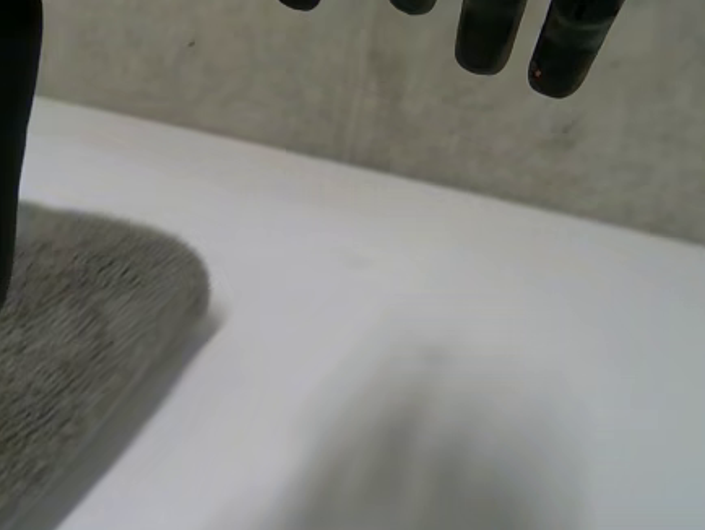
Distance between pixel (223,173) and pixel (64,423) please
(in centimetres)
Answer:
~39.5 cm.
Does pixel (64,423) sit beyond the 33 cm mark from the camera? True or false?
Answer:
False.
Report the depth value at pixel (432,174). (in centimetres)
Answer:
~67.0 cm.
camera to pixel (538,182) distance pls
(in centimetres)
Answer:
~63.5 cm.
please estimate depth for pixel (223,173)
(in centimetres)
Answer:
~60.1 cm.
